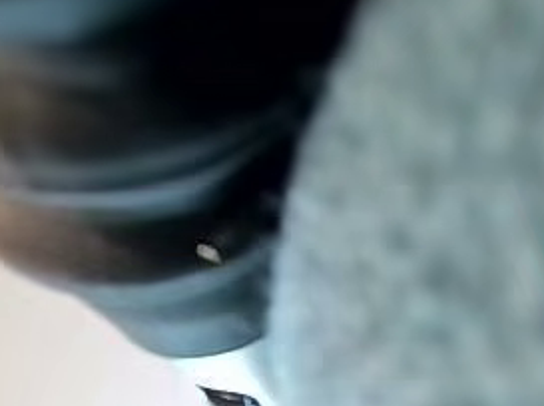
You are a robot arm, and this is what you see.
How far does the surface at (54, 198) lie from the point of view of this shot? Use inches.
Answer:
2.9 inches.
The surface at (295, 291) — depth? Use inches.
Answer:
2.8 inches.
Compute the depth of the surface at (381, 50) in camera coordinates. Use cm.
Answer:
6.0 centimeters.
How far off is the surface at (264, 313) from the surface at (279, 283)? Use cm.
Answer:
0.7 centimeters.
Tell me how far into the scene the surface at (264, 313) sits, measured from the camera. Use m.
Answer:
0.079 meters.
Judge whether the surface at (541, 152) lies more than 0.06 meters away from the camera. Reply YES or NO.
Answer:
NO.
